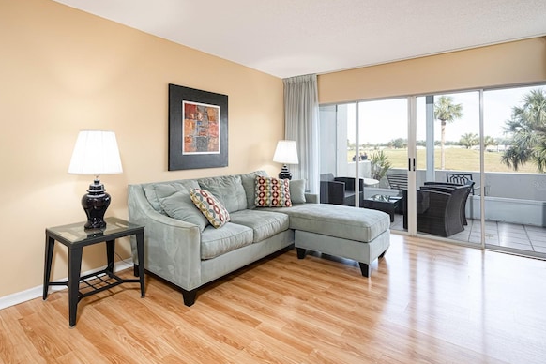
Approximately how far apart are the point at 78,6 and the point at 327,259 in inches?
135

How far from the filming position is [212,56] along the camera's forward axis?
3.87m

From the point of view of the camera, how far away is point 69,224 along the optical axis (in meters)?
2.53

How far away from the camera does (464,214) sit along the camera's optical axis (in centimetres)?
397

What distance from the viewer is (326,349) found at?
1844 mm

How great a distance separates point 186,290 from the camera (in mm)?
2339

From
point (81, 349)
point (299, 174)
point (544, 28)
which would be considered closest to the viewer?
point (81, 349)

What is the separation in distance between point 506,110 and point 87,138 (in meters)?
4.41

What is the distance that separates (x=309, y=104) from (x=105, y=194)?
3505 millimetres

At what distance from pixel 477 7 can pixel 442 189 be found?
2145 millimetres

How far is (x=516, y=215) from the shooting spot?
367 centimetres

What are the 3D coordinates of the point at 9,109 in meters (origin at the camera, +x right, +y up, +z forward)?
(-2.01, 0.55, 2.25)

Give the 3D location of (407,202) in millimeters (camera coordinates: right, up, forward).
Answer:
(1916, -288, 4354)

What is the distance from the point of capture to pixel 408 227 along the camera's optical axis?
437 centimetres

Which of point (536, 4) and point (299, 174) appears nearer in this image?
point (536, 4)

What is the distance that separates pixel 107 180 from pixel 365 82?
3716 mm

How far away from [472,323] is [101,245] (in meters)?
3.15

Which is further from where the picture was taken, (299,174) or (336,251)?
(299,174)

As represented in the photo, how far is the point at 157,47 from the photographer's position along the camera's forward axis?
323 cm

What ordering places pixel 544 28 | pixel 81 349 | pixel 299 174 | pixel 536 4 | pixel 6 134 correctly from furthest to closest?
pixel 299 174
pixel 544 28
pixel 536 4
pixel 6 134
pixel 81 349

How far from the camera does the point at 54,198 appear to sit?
8.29 ft

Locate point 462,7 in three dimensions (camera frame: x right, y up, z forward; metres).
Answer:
(1.67, 1.54, 2.70)

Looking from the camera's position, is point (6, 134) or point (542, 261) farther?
point (542, 261)
